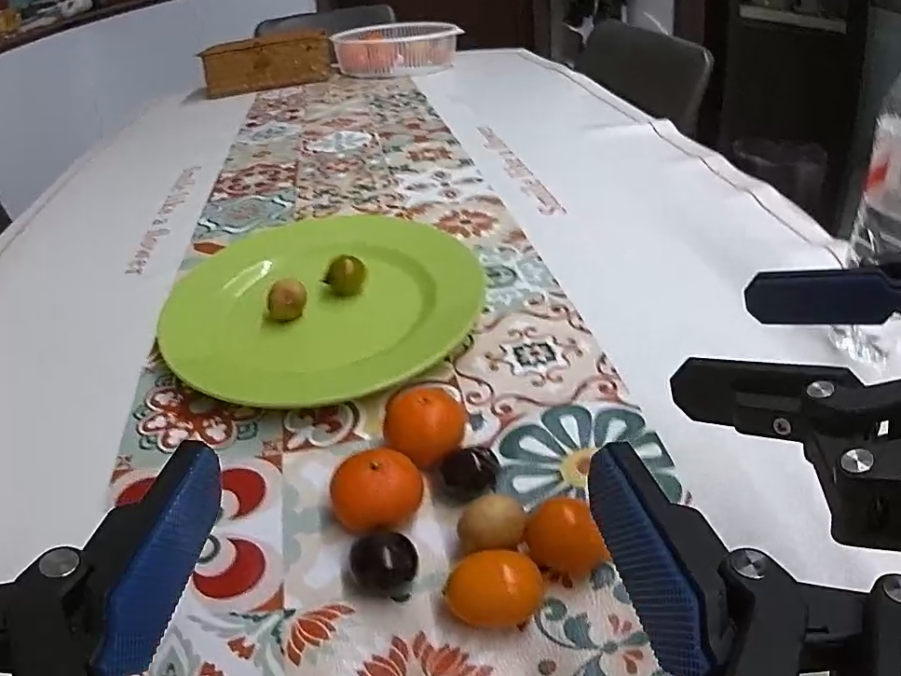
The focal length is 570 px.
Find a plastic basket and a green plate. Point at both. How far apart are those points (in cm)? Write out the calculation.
Plastic basket: at (408, 48), depth ≈ 98.8 cm
Green plate: at (418, 305), depth ≈ 37.6 cm
Gap across the image ≈ 46.1 cm
Depth gap = 98.8 - 37.6 = 61.2 cm
Total distance = sqrt(gap across the image^2 + depth gap^2) = sqrt(46.1^2 + 61.2^2) = 76.6 cm
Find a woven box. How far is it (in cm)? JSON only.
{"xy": [273, 61], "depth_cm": 102.2}
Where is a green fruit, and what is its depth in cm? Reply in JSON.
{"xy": [346, 271], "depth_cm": 38.4}
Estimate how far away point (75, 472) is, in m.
0.276
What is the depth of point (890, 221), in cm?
24.1
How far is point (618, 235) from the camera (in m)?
0.449
